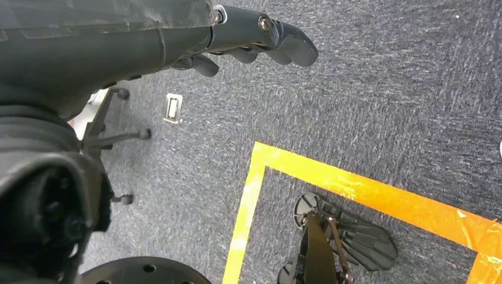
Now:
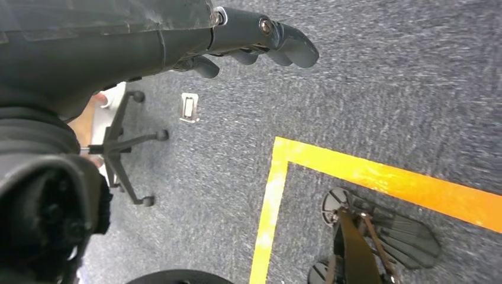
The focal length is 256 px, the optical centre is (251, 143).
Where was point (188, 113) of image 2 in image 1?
[172, 114]
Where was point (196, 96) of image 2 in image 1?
[180, 97]
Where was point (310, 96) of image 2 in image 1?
[289, 105]
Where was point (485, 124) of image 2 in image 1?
[439, 140]
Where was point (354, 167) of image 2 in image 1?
[326, 174]
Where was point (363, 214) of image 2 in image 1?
[330, 218]
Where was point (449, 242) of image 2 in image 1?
[404, 247]
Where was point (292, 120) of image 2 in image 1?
[271, 127]
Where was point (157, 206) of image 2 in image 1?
[135, 205]
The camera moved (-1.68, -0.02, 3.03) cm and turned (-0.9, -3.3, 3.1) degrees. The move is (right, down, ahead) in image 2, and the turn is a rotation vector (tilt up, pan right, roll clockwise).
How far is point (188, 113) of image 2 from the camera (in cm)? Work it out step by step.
In image 1: (172, 114)
Lens distortion: small
Corrected for the turn = (172, 114) rotated by (0.9, 3.3, -3.1) degrees = (186, 114)
Shift in x = 186 - 188 = -2 px, too small to triangulate
Estimated depth: about 114.6 cm
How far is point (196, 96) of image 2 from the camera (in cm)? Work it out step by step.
In image 1: (180, 97)
Lens distortion: small
Corrected for the turn = (180, 97) rotated by (0.9, 3.3, -3.1) degrees = (193, 97)
Shift in x = 193 - 196 = -3 px, too small to triangulate
Estimated depth: about 110.4 cm
